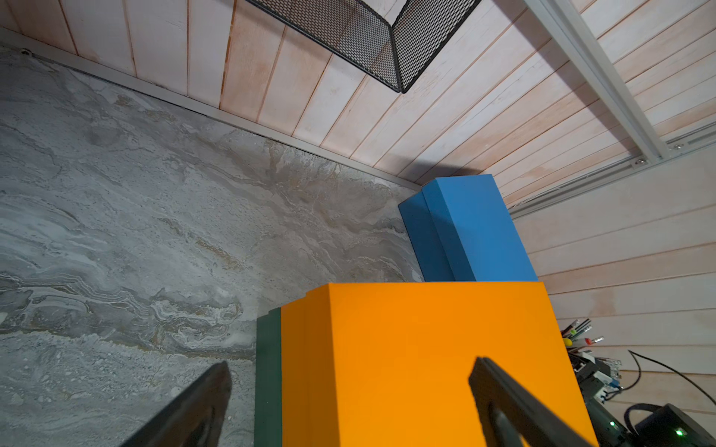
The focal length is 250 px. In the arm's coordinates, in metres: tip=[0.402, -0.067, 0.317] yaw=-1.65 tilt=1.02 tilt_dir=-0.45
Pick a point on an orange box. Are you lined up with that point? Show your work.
Orange box: pixel (381, 346)
Spot straight below the gripper: (234, 361)
Error right in the image: about 0.062 m
Error up in the image: about 0.010 m
Image right, in the arm's axes = (cos(yaw), sin(yaw)) = (cos(-1.65), sin(-1.65)) = (-0.079, -0.997)
Image up, in the arm's axes = (-sin(yaw), cos(yaw)) = (0.997, -0.079)
Move = error right * image right + error up * image up = 0.062 * (-0.079, -0.997) + 0.010 * (0.997, -0.079) = (0.005, -0.063) m
Target = tip + move = (0.402, -0.067) + (0.005, -0.063) = (0.407, -0.130) m
Length of the move = sqrt(0.005^2 + (-0.063)^2) = 0.063 m
Lined up (within 0.02 m)? 0.063 >= 0.02, so no
